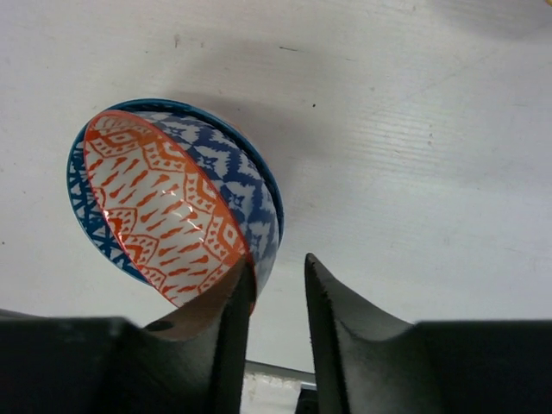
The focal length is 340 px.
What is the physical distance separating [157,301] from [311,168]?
7.14 inches

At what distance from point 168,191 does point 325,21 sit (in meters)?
0.121

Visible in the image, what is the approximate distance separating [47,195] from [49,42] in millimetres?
110

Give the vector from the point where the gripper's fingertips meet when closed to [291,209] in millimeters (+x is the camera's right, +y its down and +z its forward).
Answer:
(7, -20, 82)

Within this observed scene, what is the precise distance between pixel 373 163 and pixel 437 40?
0.237 feet

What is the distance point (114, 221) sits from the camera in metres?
0.183

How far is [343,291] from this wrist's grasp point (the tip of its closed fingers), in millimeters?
53

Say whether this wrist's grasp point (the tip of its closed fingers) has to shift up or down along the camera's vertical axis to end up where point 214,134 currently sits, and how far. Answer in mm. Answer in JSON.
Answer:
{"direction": "up", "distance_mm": 48}

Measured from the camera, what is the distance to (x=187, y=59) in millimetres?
191

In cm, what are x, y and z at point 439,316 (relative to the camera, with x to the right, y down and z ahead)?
(12.3, 8.2, 26.5)

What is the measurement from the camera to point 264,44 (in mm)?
182

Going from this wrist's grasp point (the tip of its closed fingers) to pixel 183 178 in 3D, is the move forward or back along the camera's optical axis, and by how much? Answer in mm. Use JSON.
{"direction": "forward", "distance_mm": 29}

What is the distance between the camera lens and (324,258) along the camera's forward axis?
0.249 m

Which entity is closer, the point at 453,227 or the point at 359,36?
the point at 359,36

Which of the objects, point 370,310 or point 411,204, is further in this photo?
point 411,204

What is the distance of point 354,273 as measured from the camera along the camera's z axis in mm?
253

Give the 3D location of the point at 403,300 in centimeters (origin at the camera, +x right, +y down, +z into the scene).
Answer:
(9.3, 6.8, 26.0)

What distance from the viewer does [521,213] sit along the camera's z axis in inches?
8.42

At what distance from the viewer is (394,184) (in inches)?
8.42

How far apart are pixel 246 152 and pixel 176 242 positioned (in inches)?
3.15

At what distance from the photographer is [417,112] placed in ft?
0.625

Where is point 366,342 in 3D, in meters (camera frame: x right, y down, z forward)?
(0.011, 0.016, 0.043)

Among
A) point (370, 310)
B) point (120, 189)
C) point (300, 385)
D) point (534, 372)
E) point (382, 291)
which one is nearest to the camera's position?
point (534, 372)

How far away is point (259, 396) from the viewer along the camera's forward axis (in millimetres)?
339

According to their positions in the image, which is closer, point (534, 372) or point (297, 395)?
point (534, 372)

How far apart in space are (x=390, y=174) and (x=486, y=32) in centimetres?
8.7

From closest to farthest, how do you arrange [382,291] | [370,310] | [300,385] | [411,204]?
[370,310] < [411,204] < [382,291] < [300,385]
